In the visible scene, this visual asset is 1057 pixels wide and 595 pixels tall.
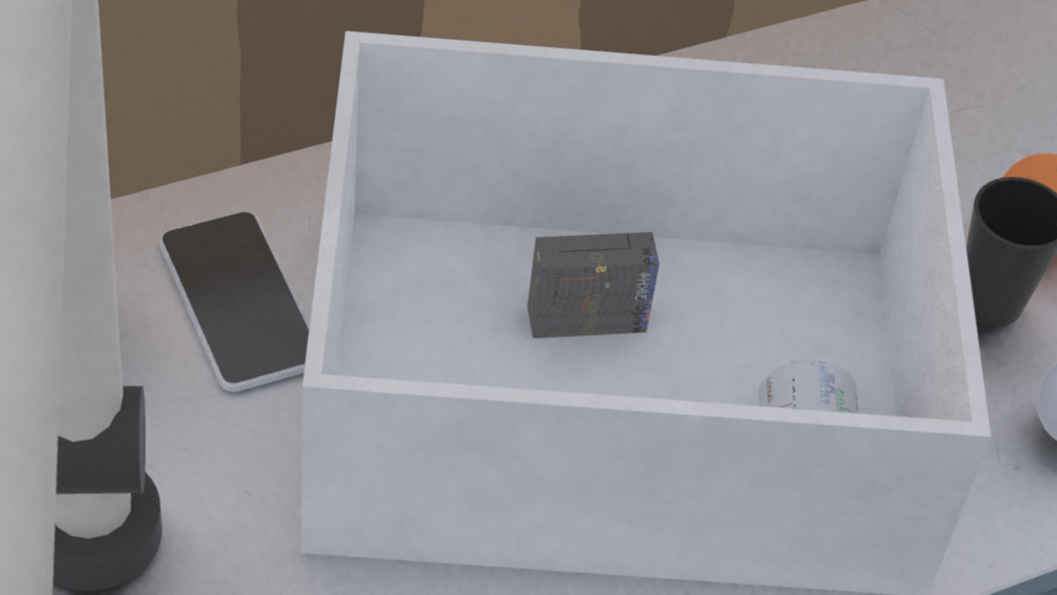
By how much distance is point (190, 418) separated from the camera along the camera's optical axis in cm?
147.0

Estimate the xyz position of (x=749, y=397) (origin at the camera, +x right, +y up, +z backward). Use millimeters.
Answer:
(150, -68, -1516)

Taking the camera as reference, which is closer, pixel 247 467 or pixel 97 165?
pixel 97 165

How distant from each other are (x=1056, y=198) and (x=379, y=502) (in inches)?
20.59

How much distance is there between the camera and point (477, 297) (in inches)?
61.18

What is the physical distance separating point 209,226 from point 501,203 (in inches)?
8.13

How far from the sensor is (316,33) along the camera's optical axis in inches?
78.90

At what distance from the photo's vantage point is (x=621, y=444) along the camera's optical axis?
1313 millimetres

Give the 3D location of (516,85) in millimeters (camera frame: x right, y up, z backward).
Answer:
(-8, 142, -1495)

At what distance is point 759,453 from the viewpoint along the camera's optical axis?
1.315 meters

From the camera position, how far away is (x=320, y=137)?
2.108 meters

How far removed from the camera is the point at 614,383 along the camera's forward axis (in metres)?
1.514

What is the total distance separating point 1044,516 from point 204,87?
2.892 ft

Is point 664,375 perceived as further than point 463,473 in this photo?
Yes

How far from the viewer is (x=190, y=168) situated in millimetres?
2062

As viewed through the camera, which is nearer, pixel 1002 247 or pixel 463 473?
pixel 463 473

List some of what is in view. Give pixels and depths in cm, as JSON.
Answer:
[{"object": "phone", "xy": [238, 300], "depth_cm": 152.8}]

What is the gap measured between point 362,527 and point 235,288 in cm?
23.3
